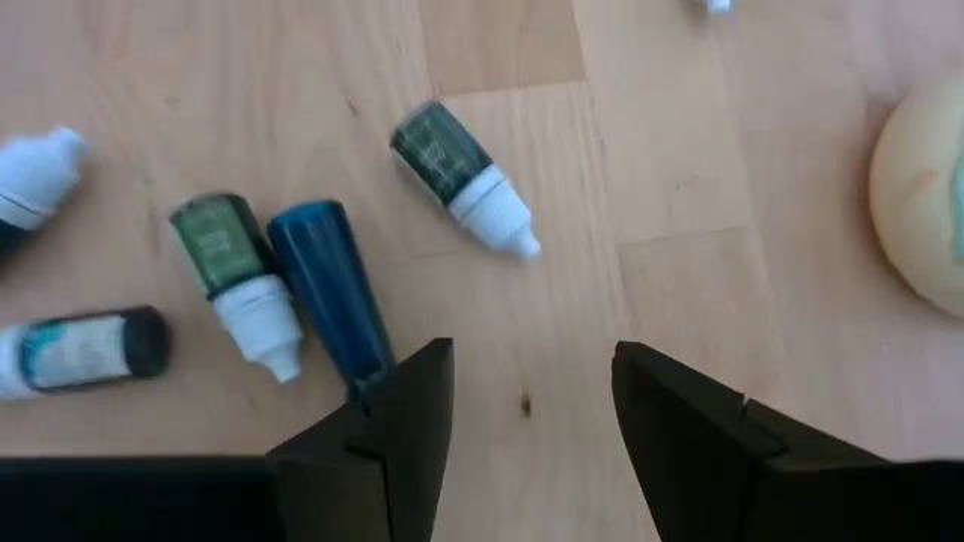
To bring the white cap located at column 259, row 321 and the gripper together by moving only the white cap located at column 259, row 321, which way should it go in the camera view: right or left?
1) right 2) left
1
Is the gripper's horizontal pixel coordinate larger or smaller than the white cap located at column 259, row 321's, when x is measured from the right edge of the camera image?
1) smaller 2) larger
1
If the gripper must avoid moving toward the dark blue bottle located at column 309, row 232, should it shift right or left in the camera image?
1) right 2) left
1
